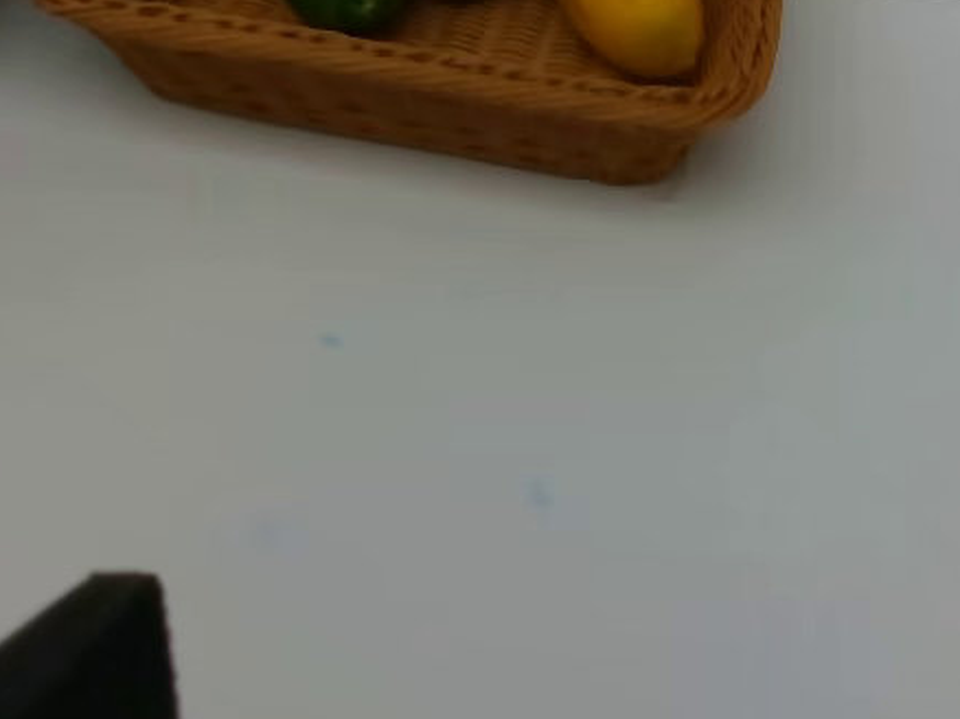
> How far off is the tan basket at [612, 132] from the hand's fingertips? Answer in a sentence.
The separation between the fingertips and the tan basket at [612, 132] measures 16.4in.
